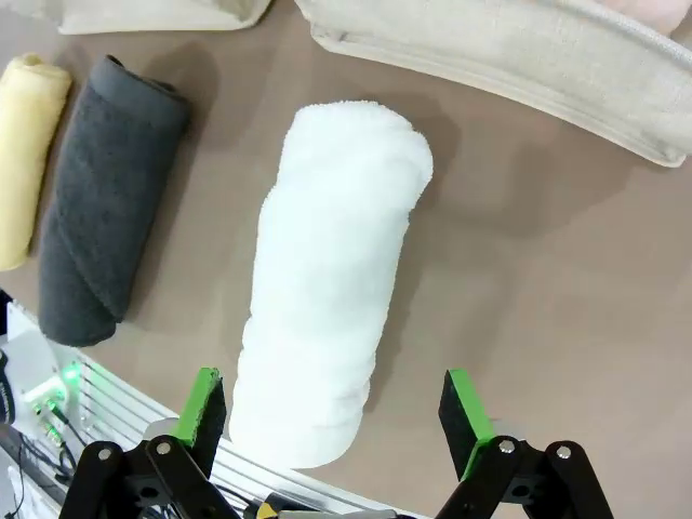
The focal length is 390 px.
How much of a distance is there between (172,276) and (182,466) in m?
0.24

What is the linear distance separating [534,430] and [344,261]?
0.20 metres

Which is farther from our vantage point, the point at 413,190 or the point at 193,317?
the point at 193,317

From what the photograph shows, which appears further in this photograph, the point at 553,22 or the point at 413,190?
the point at 413,190

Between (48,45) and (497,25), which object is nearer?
(497,25)

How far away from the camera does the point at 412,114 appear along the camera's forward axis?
0.758ft

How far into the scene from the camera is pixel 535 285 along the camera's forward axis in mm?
232

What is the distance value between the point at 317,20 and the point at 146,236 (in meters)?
0.20

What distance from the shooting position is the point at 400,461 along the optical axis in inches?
10.92

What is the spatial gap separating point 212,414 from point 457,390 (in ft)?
0.26

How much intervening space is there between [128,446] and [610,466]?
0.68 meters

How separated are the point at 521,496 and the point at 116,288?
287 millimetres

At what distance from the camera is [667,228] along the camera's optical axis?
201mm

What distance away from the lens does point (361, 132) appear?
17.0 cm

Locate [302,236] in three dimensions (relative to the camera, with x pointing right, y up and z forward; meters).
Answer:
(-0.021, 0.015, 0.187)

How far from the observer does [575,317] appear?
0.23m

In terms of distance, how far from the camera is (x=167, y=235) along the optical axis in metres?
0.29

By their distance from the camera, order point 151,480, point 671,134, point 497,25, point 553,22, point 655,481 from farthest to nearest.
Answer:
1. point 655,481
2. point 671,134
3. point 497,25
4. point 553,22
5. point 151,480

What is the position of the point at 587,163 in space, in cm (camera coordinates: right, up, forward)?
(15.1, 6.5, 21.0)

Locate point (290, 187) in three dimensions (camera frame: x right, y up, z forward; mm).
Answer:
(-28, 39, 189)

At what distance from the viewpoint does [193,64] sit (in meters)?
0.26

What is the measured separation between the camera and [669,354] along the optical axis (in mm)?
214

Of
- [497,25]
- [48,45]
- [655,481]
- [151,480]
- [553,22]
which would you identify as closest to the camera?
[151,480]
